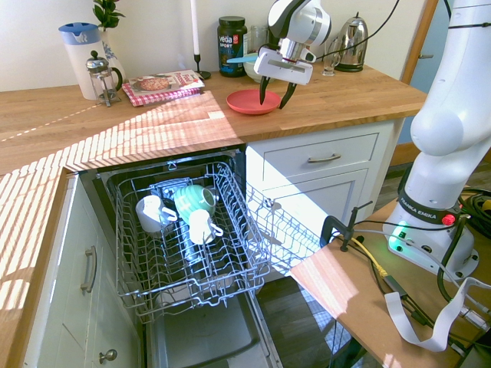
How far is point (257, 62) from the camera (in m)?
0.948
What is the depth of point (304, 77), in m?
1.006
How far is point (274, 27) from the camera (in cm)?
80.0
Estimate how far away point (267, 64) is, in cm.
94.4
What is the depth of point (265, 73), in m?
0.959
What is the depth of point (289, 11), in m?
0.750
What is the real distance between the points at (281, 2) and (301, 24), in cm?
7.4
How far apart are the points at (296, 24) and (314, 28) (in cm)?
5.4
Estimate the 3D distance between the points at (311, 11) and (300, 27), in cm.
5.1
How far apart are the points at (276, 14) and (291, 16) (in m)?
0.041
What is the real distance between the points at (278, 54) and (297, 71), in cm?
9.3
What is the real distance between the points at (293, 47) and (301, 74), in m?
0.106
